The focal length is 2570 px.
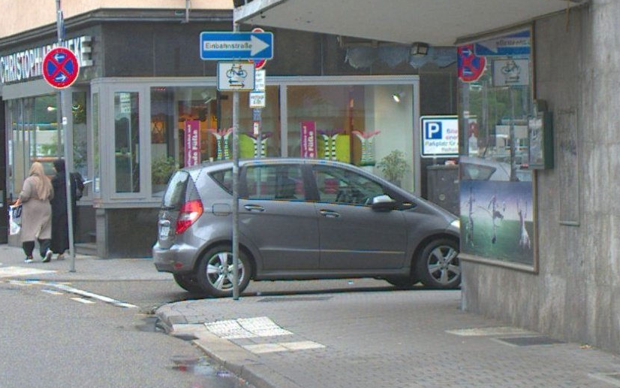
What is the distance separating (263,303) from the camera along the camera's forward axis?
2761cm

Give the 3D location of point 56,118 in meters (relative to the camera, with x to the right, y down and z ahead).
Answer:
(-4.49, -1.33, 45.41)

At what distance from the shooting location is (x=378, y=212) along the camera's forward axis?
29805mm

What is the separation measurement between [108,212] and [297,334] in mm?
19423

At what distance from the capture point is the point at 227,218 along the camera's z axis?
29.4 meters

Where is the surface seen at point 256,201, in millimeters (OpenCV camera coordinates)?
(-583, 74, 28080)

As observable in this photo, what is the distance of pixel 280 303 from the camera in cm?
2732

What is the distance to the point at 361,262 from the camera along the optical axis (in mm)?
29721

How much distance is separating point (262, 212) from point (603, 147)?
10398 millimetres

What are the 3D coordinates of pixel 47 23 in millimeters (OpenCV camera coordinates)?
(-4686, -3021, 45872)

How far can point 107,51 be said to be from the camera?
40.3 meters

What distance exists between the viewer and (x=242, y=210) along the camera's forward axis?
29.5 m

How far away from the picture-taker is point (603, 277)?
1937 centimetres

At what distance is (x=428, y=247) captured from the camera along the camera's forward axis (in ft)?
98.1
